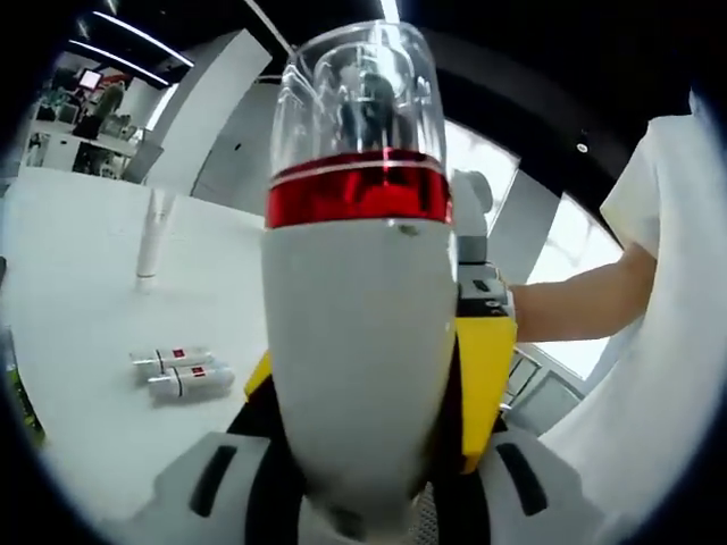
lens-to-surface at (478, 154) distance = 227.7 cm
the surface at (205, 179) depth estimate = 277.5 cm
3D distance between the surface at (478, 154) and the surface at (186, 354) = 291.9 cm
the surface at (186, 354) range from camera = 22.5 cm
camera-nearest of the surface at (423, 463) and the surface at (239, 400) = the surface at (423, 463)
measured distance the surface at (529, 424) to the surface at (164, 329) = 167.7 cm
the surface at (529, 424) range from camera = 97.1 cm
the surface at (164, 329) z distance from camera = 25.8 cm
